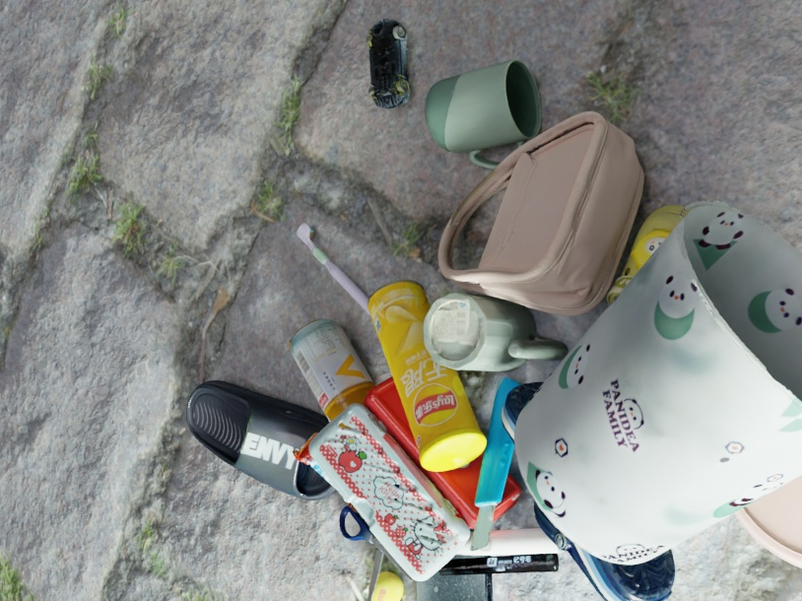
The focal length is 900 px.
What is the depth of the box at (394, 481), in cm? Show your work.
Opposite edges: (324, 426), (450, 559)
Actual size across the view ≈ 19.9 cm
Size in the image = √((450 − 324)² + (559 − 426)²) = 183 px
Depth = focal length × actual size / size in the image = 900 × 19.9 / 183 = 97.9 cm
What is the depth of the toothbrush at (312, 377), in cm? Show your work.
Opposite edges: (292, 339), (325, 409)
Actual size across the view ≈ 9.5 cm
Size in the image = √((325 − 292)² + (409 − 339)²) = 77 px
Depth = focal length × actual size / size in the image = 900 × 9.5 / 77 = 111.0 cm
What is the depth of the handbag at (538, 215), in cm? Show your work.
Opposite edges: (591, 111), (512, 302)
Actual size across the view ≈ 21.4 cm
Size in the image = √((591 − 512)² + (302 − 111)²) = 207 px
Depth = focal length × actual size / size in the image = 900 × 21.4 / 207 = 93.0 cm
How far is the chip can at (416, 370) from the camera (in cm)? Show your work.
Opposite edges: (394, 282), (458, 469)
Actual size across the view ≈ 21.5 cm
Size in the image = √((458 − 394)² + (469 − 282)²) = 198 px
Depth = focal length × actual size / size in the image = 900 × 21.5 / 198 = 97.7 cm
